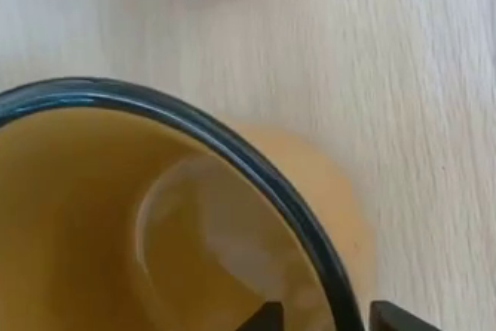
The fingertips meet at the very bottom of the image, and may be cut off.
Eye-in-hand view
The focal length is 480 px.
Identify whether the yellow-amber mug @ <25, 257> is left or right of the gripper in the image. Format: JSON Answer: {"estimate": "left"}
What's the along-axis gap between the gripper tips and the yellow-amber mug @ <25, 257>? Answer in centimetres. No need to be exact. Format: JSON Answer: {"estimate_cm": 3}
